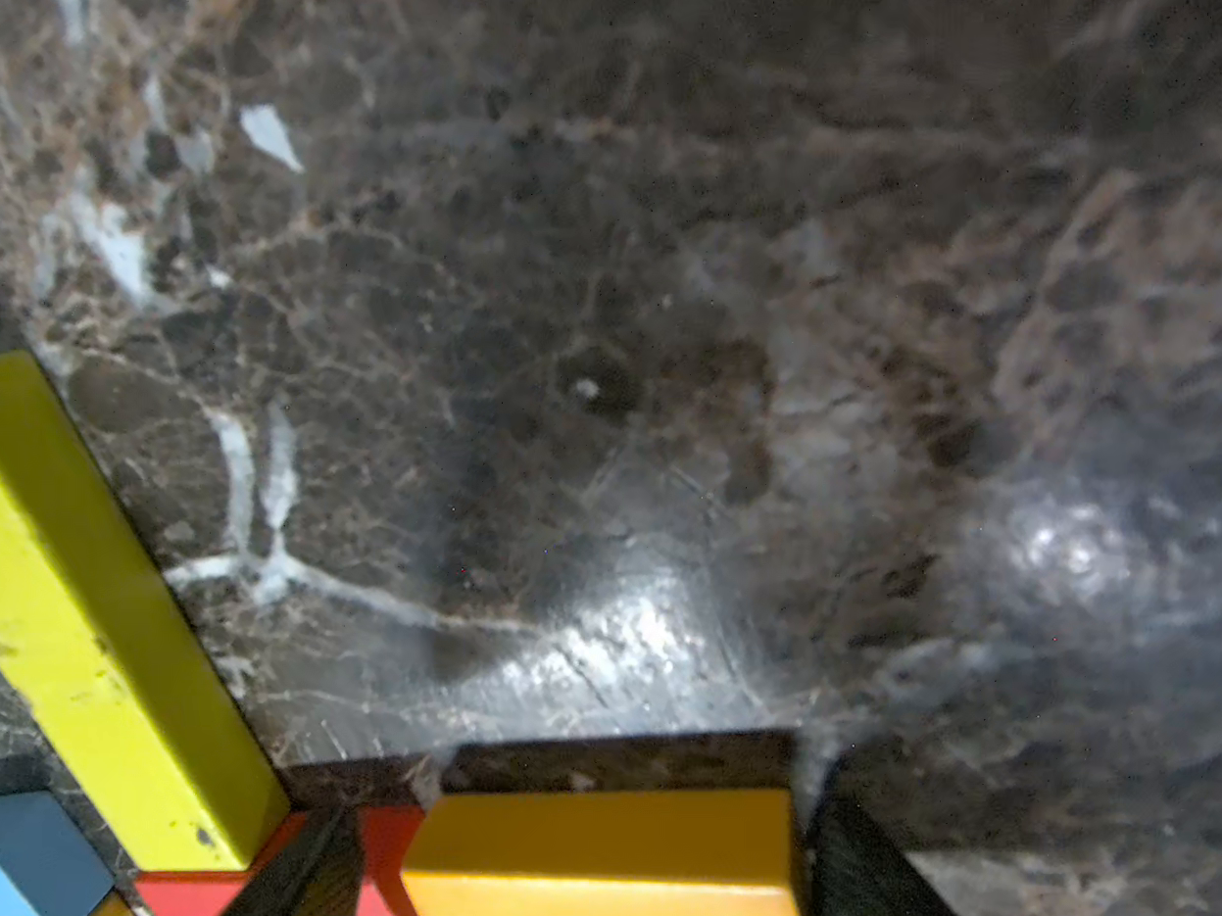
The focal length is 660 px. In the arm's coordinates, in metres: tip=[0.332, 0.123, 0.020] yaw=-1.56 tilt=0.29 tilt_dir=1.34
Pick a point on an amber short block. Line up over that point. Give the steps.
Amber short block: pixel (605, 889)
Where the gripper would land: (584, 825)
Offset right in the image ≈ 0.004 m
Offset up in the image ≈ -0.004 m
Image right, in the arm's axes = (cos(yaw), sin(yaw)) = (cos(-1.56), sin(-1.56)) = (0.011, -1.000)
Image up, in the arm's axes = (-sin(yaw), cos(yaw)) = (1.000, 0.011)
Move = offset right × image right + offset up × image up = 0.004 × (0.011, -1.000) + (-0.004) × (1.000, 0.011) = (-0.004, -0.004) m
Target = tip + move = (0.332, 0.123) + (-0.004, -0.004) = (0.328, 0.119) m
Distance to move = √((-0.004)² + (-0.004)²) = 0.006 m
Lined up already (within 0.02 m)? 0.006 < 0.02, so yes
